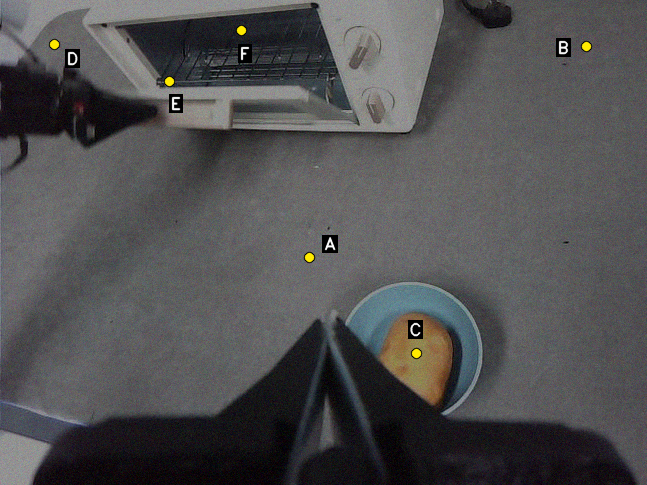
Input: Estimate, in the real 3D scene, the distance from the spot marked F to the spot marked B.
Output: That's roughly 43 cm.
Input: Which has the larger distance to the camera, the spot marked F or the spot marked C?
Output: It would be the spot marked F.
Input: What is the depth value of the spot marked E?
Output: The depth is 59 cm.
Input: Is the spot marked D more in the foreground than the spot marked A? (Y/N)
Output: N.
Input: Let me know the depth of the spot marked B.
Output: 56 cm from the camera.
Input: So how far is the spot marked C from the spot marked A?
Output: That's roughly 19 cm.
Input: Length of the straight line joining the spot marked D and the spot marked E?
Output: Somewhere around 54 cm.
